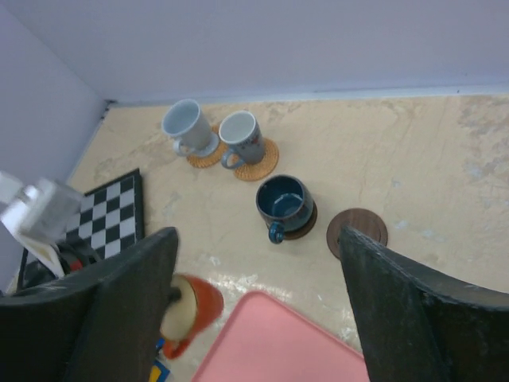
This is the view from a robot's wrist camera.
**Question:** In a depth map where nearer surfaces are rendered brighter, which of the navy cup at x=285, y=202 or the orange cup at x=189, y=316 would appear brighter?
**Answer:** the orange cup

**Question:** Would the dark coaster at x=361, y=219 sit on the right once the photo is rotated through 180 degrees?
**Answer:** no

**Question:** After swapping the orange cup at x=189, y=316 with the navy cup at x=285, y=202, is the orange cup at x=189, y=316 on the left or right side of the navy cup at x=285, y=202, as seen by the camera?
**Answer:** right

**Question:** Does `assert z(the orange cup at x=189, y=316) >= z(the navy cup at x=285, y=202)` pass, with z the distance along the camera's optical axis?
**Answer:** no

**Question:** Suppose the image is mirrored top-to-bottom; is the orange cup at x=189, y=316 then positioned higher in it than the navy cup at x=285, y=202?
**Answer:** yes

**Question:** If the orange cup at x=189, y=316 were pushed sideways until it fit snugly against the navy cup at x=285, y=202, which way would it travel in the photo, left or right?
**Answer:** right

